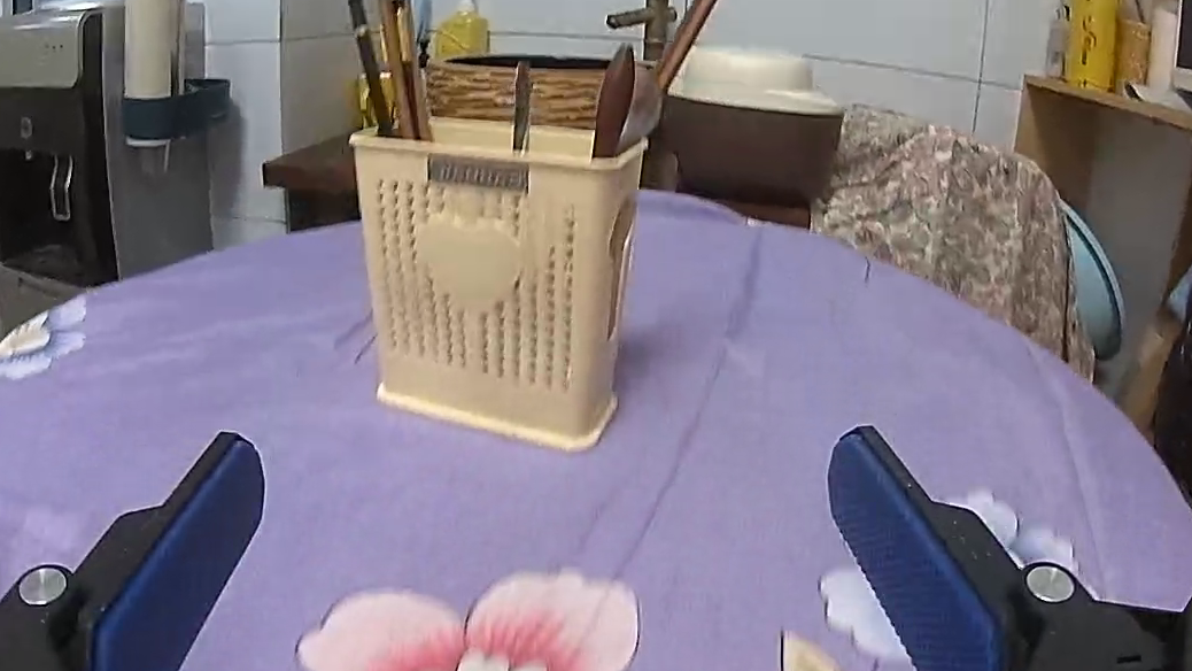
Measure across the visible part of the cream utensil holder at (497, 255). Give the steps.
Real span ≈ 16.8 cm
Edge pixels: (466, 425), (500, 123)
Apparent span = √((500 - 466)² + (425 - 123)²) = 304 px
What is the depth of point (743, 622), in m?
0.24
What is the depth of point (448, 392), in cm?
37.8
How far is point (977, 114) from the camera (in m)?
1.17
